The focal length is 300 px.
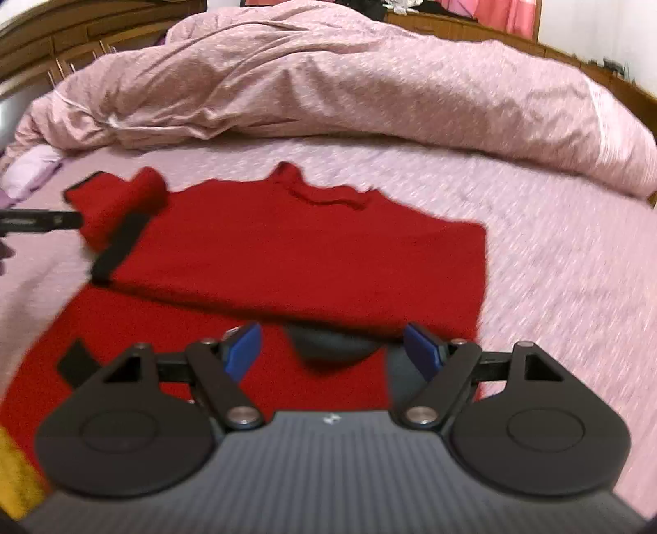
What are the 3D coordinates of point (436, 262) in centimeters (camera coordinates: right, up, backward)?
(10.3, -0.9, -28.9)

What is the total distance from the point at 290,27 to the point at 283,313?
0.60 metres

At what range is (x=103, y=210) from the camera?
31.9 centimetres

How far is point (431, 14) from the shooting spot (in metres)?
1.54

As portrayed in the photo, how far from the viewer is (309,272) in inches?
11.44

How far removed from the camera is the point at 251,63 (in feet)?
1.58

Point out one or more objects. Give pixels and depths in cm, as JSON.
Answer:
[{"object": "pink bedsheet", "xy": [554, 267], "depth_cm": 30.0}]

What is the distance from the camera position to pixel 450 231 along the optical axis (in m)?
0.31

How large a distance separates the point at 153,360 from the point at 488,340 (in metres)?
0.26

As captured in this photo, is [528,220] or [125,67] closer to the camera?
[528,220]

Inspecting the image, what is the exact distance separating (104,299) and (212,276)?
134mm

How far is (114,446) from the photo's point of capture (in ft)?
0.12

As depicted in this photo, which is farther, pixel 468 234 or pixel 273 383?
pixel 468 234

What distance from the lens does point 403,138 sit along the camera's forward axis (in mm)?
539

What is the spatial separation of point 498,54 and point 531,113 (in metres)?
0.17

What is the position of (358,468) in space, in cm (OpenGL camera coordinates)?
(0.4, -3.6, -4.2)

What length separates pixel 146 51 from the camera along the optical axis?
1.721 ft

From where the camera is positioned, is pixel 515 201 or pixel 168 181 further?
pixel 168 181
